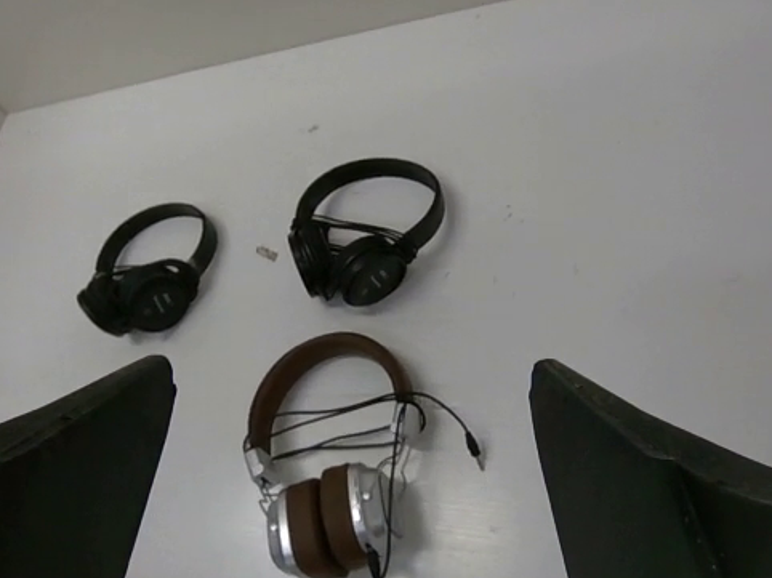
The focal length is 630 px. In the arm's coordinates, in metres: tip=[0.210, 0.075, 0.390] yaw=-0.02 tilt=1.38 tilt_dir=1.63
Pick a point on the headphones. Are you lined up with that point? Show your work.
Headphones: at (364, 269)
Spot straight below the gripper: (557, 543)
Error right in the image: about -0.129 m
Error up in the image: about 0.222 m
Image right, in the arm's axes = (cos(yaw), sin(yaw)) = (cos(-0.02), sin(-0.02)) = (1.000, -0.020)
Image up, in the arm's axes = (-sin(yaw), cos(yaw)) = (0.020, 1.000)
Move = error right * image right + error up * image up = -0.129 * (1.000, -0.020) + 0.222 * (0.020, 1.000) = (-0.125, 0.225) m
Goal = tip + move = (0.210, 0.075) + (-0.125, 0.225) = (0.085, 0.300) m
Distance to move = sqrt((-0.125)^2 + 0.225^2) = 0.257 m
Lined up (within 0.02 m)? 0.257 >= 0.02, so no
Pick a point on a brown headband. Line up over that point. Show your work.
Brown headband: at (321, 349)
Spot straight below the gripper: (557, 543)
Error right in the image: about -0.189 m
Error up in the image: about 0.172 m
Image right, in the arm's axes = (cos(yaw), sin(yaw)) = (cos(-0.02), sin(-0.02)) = (1.000, -0.020)
Image up, in the arm's axes = (-sin(yaw), cos(yaw)) = (0.020, 1.000)
Move = error right * image right + error up * image up = -0.189 * (1.000, -0.020) + 0.172 * (0.020, 1.000) = (-0.186, 0.176) m
Goal = tip + move = (0.210, 0.075) + (-0.186, 0.176) = (0.024, 0.251) m
Distance to move = sqrt((-0.186)^2 + 0.176^2) = 0.256 m
Lined up to begin with (within 0.02 m)? 0.256 >= 0.02, so no
